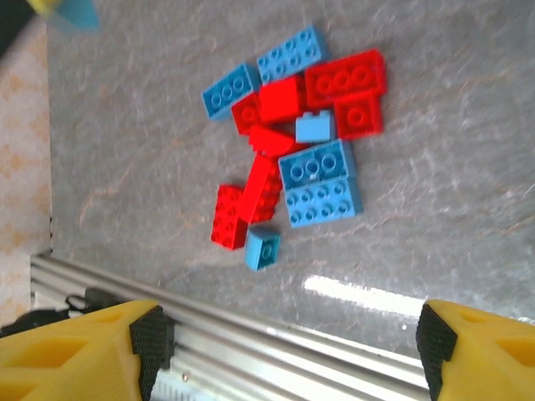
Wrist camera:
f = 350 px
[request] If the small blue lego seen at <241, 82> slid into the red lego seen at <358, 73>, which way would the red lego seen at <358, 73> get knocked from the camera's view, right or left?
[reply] right
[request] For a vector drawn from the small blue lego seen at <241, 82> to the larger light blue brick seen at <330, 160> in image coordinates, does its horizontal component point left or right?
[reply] right
